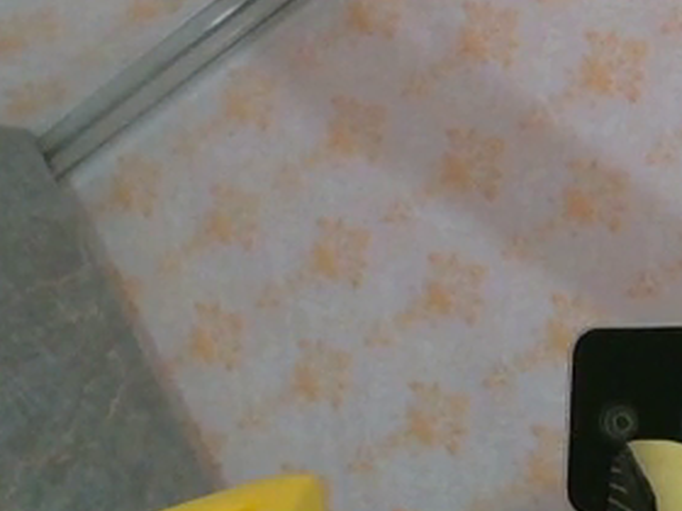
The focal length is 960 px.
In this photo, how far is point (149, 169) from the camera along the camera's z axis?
0.804 meters

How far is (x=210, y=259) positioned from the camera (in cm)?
78.3

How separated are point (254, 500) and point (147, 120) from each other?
0.735 meters

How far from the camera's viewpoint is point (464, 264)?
69.9cm

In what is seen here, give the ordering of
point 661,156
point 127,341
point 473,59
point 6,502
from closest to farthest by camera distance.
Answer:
point 6,502
point 661,156
point 473,59
point 127,341

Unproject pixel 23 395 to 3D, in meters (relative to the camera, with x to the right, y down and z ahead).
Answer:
(-0.193, 0.084, 0.630)

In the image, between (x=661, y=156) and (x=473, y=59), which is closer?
(x=661, y=156)

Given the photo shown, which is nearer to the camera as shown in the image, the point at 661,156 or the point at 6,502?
the point at 6,502

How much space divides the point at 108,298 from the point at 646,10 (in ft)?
1.471

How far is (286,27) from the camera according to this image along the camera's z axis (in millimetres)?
749

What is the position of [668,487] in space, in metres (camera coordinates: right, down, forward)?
(0.028, 0.020, 0.081)

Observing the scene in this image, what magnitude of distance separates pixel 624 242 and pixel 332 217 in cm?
22.2

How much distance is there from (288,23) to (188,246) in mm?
196

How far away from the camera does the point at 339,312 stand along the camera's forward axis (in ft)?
2.427

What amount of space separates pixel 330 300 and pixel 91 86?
0.254 metres

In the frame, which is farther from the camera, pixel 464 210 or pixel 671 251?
pixel 464 210

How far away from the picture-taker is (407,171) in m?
0.713

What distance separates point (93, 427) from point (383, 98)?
30.3 cm

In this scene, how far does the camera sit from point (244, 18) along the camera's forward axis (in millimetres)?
738

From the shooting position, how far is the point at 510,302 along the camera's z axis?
0.686 m

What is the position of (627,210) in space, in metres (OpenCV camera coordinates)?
(0.199, -0.031, 0.649)

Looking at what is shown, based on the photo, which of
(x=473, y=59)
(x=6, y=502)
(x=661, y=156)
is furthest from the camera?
(x=473, y=59)

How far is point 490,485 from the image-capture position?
696 mm
